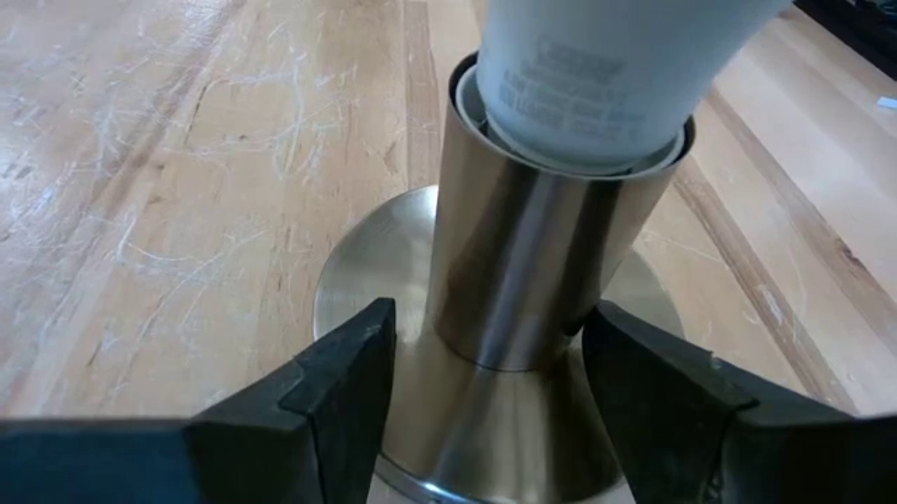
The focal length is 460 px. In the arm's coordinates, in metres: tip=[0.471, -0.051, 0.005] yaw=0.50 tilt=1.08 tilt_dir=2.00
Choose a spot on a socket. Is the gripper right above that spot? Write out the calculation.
Socket: at (540, 266)
Going straight down, the gripper lands at: (488, 331)
Gap right in the picture ≈ 0.002 m
Gap up in the picture ≈ -0.008 m (measured parallel to the ground, though from here the point appears above the landing spot)
Picture right, in the arm's axes = (cos(yaw), sin(yaw)) = (cos(0.50), sin(0.50)) = (0.878, 0.479)
Picture up, in the arm's axes = (-sin(yaw), cos(yaw)) = (-0.479, 0.878)
Move = gap right × picture right + gap up × picture up = 0.002 × (0.878, 0.479) + (-0.008) × (-0.479, 0.878) = (0.006, -0.006) m
Target = tip + move = (0.471, -0.051) + (0.006, -0.006) = (0.477, -0.057) m
Length of the move = √(0.006² + (-0.006)²) = 0.008 m
Lined up (within 0.02 m)? 0.008 < 0.02, so yes
